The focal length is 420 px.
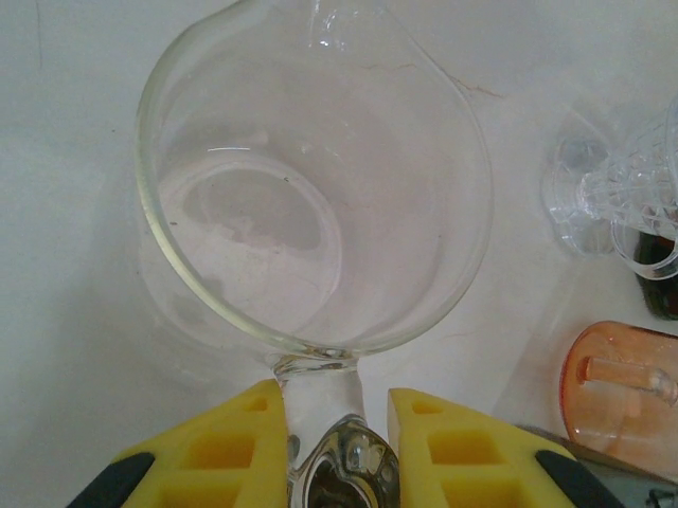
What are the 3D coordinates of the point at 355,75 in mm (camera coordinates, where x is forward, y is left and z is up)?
(211, -8, 91)

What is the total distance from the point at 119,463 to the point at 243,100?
0.537ft

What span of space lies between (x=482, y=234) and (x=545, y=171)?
9.1 centimetres

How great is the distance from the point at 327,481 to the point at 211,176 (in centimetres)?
14.2

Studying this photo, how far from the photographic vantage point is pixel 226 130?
0.611ft

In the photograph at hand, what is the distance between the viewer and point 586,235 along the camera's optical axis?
1.057 ft

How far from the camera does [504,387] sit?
259 mm

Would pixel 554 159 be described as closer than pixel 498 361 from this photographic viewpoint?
No

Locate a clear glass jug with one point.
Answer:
(307, 191)

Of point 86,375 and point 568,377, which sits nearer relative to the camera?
point 86,375

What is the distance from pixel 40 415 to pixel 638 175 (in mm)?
331

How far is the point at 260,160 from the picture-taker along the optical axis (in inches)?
7.66

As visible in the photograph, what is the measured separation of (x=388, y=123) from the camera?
221 mm

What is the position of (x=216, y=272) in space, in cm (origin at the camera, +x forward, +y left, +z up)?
(17.6, 5.2, -0.8)

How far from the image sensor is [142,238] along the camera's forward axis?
16.6 centimetres

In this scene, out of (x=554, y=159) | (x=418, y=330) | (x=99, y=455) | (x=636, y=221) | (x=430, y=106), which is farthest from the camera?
(x=554, y=159)

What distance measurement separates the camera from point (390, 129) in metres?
0.22

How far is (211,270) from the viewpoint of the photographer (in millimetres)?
175
